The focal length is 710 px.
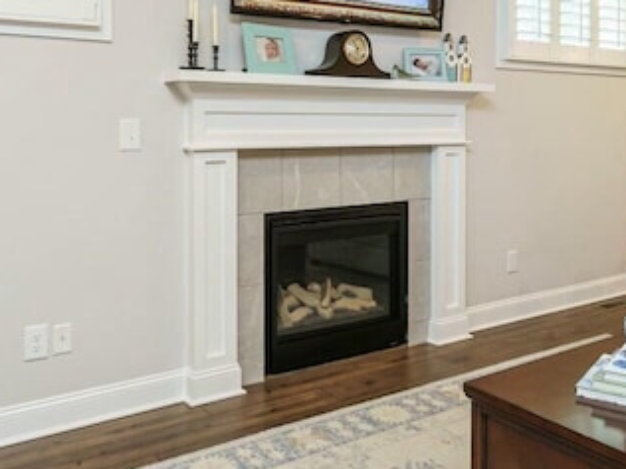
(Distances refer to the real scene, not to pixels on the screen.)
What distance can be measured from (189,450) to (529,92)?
2848mm

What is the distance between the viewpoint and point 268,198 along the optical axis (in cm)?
338

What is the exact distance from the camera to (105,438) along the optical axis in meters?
2.89

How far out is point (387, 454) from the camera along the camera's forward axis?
2627 millimetres

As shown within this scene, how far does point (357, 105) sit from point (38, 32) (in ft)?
4.82

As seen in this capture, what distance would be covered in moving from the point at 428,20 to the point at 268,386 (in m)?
2.02

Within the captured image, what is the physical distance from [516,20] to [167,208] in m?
2.36

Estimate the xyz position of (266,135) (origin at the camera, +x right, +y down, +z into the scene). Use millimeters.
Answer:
(-207, -455, 3236)

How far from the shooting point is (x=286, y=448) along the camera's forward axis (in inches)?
106

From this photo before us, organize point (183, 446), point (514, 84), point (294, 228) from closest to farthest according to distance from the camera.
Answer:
point (183, 446) → point (294, 228) → point (514, 84)

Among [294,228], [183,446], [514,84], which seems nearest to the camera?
[183,446]

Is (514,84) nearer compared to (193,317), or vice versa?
(193,317)

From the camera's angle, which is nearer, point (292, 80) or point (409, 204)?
point (292, 80)

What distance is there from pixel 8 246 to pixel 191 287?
74 centimetres

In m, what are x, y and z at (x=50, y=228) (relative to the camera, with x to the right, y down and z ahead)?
(-1.01, -0.03, 2.88)

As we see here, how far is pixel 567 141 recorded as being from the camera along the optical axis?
447 centimetres

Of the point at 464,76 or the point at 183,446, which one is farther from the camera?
the point at 464,76

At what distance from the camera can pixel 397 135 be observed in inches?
143

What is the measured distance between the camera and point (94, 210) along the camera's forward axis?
9.70 ft

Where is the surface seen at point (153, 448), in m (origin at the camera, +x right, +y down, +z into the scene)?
(-0.58, 0.77, 2.78)

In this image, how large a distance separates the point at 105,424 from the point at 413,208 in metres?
1.81

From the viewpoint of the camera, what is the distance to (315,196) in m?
3.52

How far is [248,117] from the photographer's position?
3181mm
